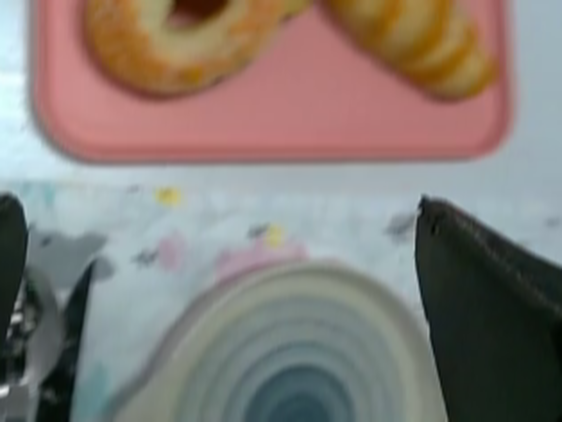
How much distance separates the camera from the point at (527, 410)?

98 mm.

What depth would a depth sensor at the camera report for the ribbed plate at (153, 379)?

352 mm.

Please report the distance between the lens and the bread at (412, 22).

396 mm.

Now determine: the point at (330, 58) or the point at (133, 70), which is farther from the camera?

The point at (330, 58).

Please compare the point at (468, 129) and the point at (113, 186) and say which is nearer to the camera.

The point at (113, 186).

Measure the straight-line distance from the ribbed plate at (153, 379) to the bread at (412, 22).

239 mm.

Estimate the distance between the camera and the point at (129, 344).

358 mm.

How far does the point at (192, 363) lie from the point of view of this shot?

367 mm.

